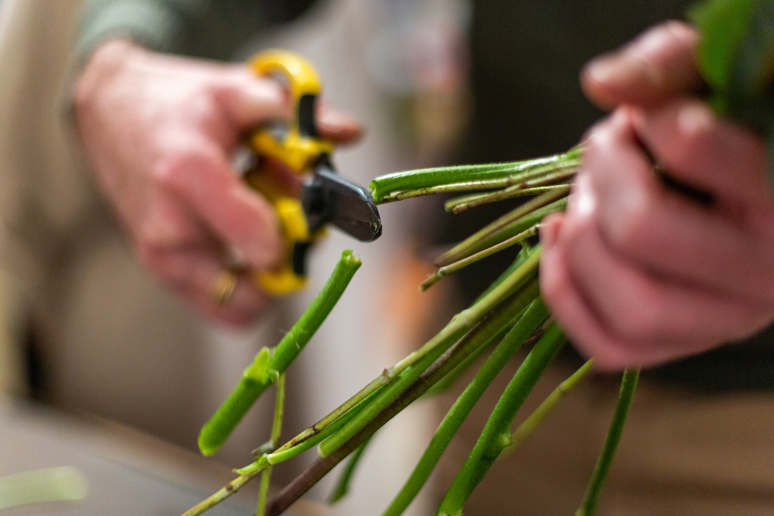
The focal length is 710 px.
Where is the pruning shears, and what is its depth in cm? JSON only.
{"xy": [307, 164], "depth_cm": 38.0}
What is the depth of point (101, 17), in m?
0.524
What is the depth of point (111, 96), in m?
0.484
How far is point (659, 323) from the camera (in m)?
0.179
